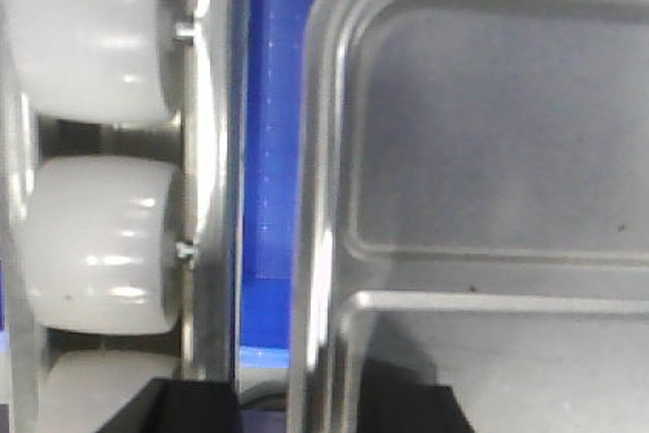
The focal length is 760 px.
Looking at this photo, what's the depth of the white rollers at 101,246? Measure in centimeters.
12.3 centimeters
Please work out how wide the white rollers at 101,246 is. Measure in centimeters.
2.6 centimeters
